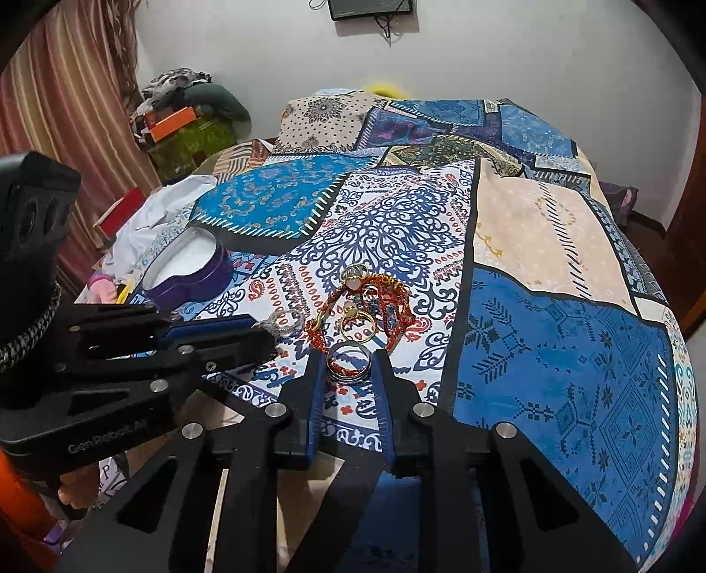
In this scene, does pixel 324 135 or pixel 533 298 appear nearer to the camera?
pixel 533 298

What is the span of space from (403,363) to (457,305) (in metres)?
0.05

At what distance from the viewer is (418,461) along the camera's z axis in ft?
0.21

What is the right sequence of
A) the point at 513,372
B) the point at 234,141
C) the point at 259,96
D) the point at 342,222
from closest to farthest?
the point at 513,372 → the point at 342,222 → the point at 259,96 → the point at 234,141

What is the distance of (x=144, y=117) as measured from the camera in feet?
3.60

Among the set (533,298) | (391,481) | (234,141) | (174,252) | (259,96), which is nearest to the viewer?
(391,481)

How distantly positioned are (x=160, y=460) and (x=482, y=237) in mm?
231

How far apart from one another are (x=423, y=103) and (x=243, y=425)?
819 mm

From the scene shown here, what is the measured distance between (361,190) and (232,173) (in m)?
0.82

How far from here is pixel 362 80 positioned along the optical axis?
1.12 meters

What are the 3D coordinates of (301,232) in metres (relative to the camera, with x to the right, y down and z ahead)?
(-0.046, -0.064, 0.287)

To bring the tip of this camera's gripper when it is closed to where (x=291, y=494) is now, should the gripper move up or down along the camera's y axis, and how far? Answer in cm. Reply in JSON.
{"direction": "down", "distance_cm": 3.6}

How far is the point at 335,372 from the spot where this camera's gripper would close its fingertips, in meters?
0.007

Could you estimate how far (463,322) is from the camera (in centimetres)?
13.2

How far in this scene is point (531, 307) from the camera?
5.51 inches

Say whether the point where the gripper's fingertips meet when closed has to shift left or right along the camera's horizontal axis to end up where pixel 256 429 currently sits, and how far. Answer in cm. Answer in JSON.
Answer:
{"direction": "left", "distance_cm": 2.6}

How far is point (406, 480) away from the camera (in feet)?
0.25

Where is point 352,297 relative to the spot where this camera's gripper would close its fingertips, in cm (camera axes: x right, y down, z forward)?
(0.4, -3.3, 3.5)

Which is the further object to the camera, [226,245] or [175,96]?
[175,96]

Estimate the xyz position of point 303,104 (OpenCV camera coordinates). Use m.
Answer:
(-0.106, -0.483, 0.579)

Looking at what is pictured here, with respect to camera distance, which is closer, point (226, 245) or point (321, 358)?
point (321, 358)

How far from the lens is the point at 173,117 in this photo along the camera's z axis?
1.06 meters

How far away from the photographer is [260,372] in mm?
130

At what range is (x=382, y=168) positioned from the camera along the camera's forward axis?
32.4cm

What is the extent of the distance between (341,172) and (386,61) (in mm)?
1189

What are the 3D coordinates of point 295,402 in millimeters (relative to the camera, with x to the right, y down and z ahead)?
(-16, 36, 84)

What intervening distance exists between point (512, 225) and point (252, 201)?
1.045 feet
